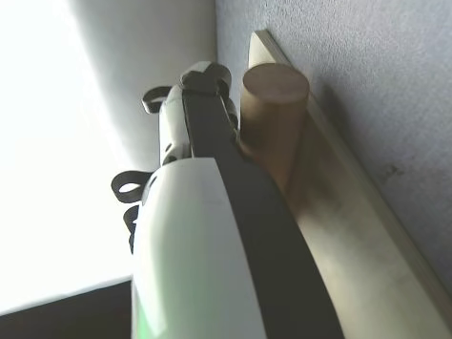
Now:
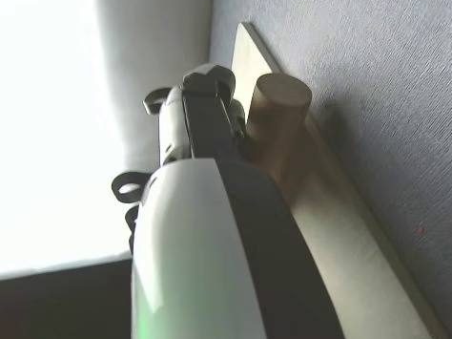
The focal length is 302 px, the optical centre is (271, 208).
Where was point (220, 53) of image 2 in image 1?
[230, 58]
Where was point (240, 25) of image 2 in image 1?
[254, 33]
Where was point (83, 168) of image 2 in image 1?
[97, 192]
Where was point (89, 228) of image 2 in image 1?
[113, 246]
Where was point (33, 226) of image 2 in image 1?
[57, 252]
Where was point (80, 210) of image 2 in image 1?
[101, 231]
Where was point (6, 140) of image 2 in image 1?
[12, 176]
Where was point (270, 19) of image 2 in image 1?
[294, 29]
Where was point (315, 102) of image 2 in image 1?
[369, 154]
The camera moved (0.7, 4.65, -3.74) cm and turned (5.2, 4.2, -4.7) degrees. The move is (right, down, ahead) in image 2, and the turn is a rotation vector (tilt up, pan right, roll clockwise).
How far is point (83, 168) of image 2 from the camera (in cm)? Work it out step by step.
Same point in image 1: (97, 192)
Lens distortion: small
Without the rotation = (97, 192) rotated by (-5.2, -4.2, 4.7) degrees = (68, 204)
Shift in y = 204 - 168 = 36 px
Pixels from centre = 204 - 208 = -4 px
Depth = (focal length · move down - pixels from centre · move ahead) / shift = (302 · 4.65 - (-4) · (-3.74)) / 36 = (1404.3 - 14.96) / 36 = 1389.34 / 36 = 38.6 cm
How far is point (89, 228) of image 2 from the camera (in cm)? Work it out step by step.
Same point in image 1: (113, 246)
Lens distortion: small
Without the rotation = (113, 246) rotated by (-5.2, -4.2, 4.7) degrees = (77, 262)
Shift in y = 262 - 228 = 34 px
Pixels from centre = 262 - 208 = 54 px
Depth = (focal length · move down - pixels from centre · move ahead) / shift = (302 · 4.65 - 54 · (-3.74)) / 34 = (1404.3 - (-201.96)) / 34 = 1606.26 / 34 = 47.2 cm
